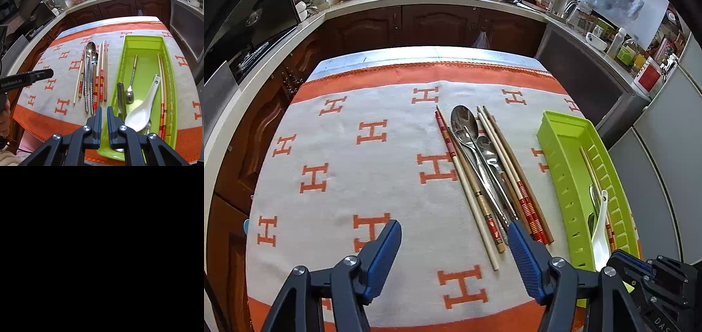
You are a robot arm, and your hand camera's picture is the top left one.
The green tray at x=172, y=85 appears at a camera distance of 14.5 cm.
The z-distance from the camera to the point at x=62, y=40 is 49.5 cm.
Of the point at x=80, y=68 and the point at x=97, y=101, the one with the larger depth is the point at x=80, y=68.
Looking through the camera, the point at x=132, y=63 is about 24.6 cm away.
Straight-line distance, the green tray at x=172, y=85 to the point at x=169, y=26: 105.2 cm.
From the viewpoint of this photo, the point at x=169, y=26 is 73.8 cm away.
